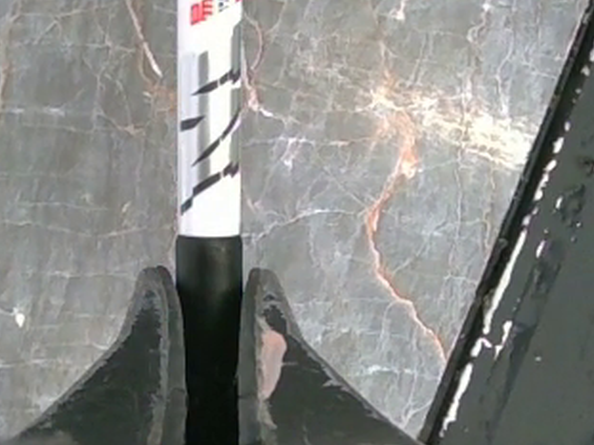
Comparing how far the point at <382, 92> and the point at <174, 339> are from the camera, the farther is the point at <382, 92>.
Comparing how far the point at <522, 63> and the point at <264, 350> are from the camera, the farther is the point at <522, 63>.
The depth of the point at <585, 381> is 0.335 meters.
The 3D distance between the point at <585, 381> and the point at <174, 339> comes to 0.264 meters.
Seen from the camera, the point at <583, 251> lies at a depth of 0.337 meters.
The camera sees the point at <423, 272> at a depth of 0.330 meters.
